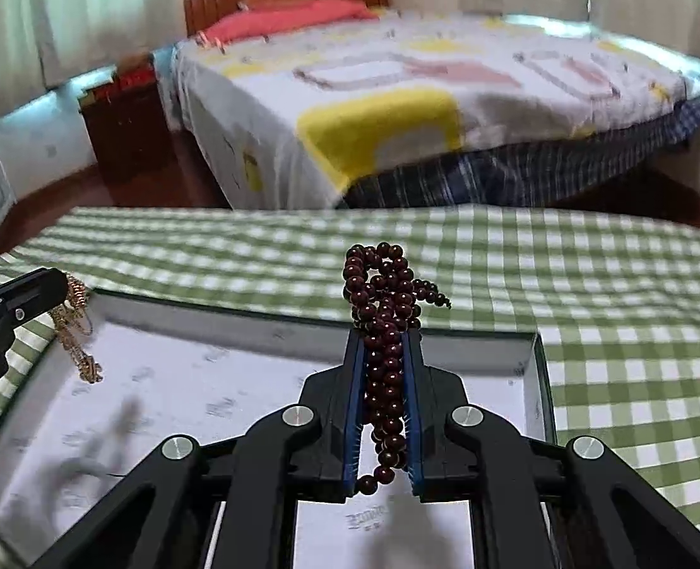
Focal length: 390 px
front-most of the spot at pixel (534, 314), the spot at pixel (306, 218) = spot at pixel (534, 314)
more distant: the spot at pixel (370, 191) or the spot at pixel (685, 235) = spot at pixel (370, 191)
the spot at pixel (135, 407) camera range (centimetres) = 22.2
